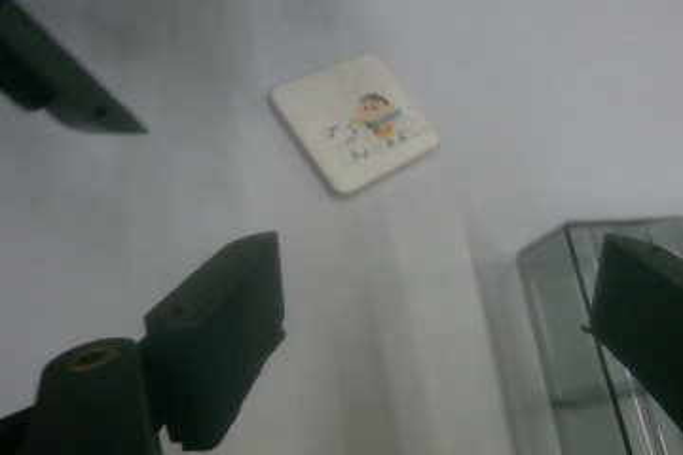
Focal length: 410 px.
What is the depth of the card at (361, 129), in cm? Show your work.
Actual size ~ 5.9 cm
Edge pixels: (320, 70), (390, 170)
Size in pixels = sqrt((390 - 320)**2 + (170 - 70)**2) = 122 px
Depth = focal length * actual size / size in pixels = 410 * 5.9 / 122 = 19.8 cm
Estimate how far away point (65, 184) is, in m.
0.149
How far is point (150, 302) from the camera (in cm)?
14.4
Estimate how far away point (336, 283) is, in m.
0.165
